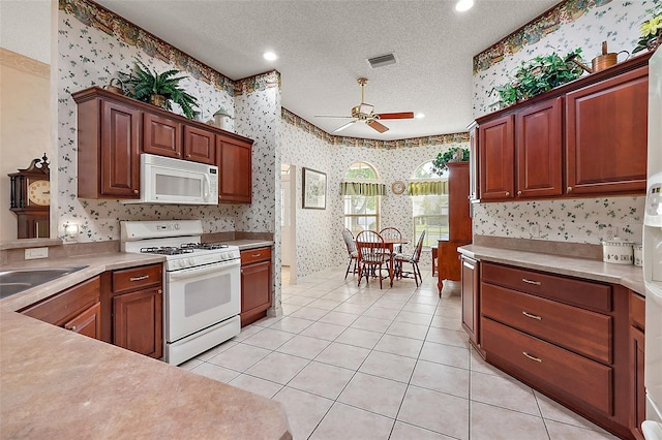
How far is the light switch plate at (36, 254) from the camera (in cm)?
214.9
